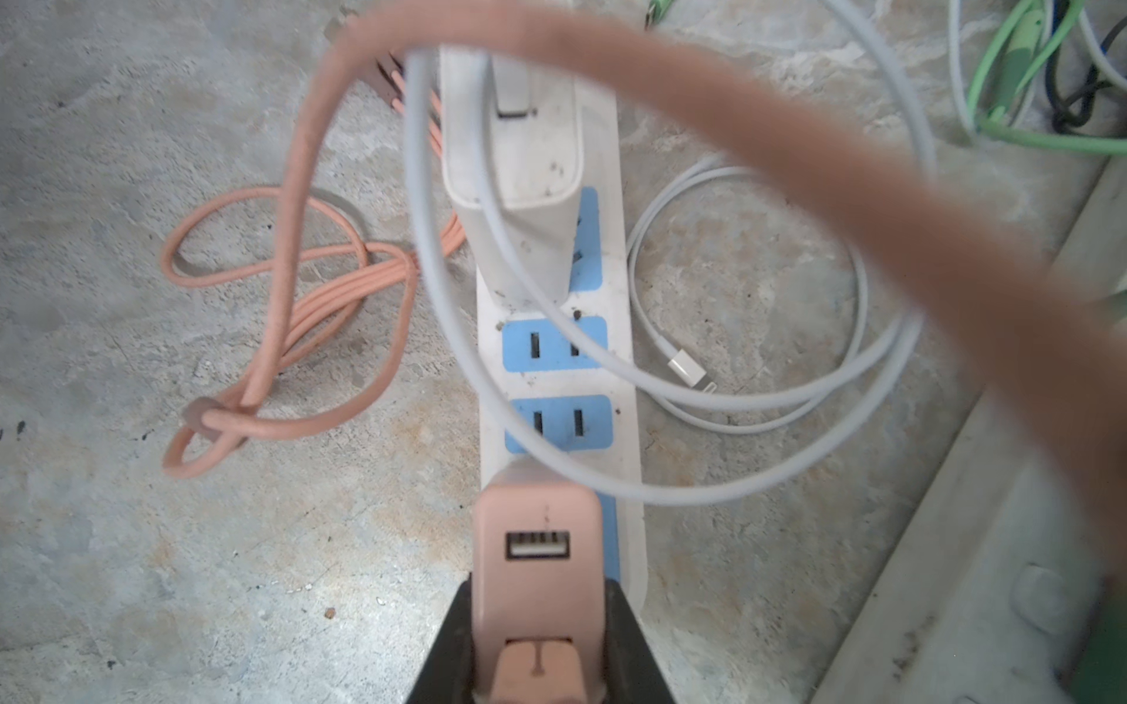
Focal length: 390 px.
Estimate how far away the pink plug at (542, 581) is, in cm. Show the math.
Actual span ≈ 2.5 cm
Endpoints: (472, 581), (603, 581)
Span in pixels = 603 - 472 = 131 px
Distance = focal length · actual span / span in pixels = 390 · 2.5 / 131 = 7.4 cm
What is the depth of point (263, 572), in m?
0.150
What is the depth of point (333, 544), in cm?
15.1
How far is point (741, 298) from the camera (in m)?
0.159
